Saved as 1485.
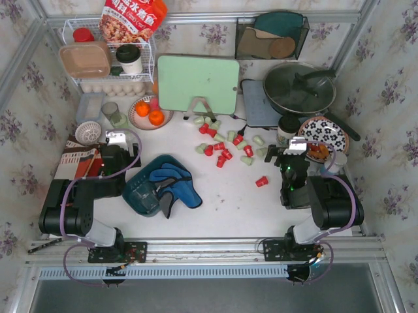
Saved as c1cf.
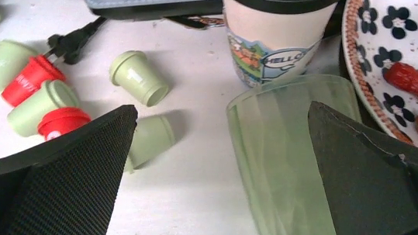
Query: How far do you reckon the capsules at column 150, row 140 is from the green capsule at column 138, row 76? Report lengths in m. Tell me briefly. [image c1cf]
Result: Roughly 0.056 m.
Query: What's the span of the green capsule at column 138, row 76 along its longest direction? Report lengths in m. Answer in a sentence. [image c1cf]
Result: It's about 0.048 m long.
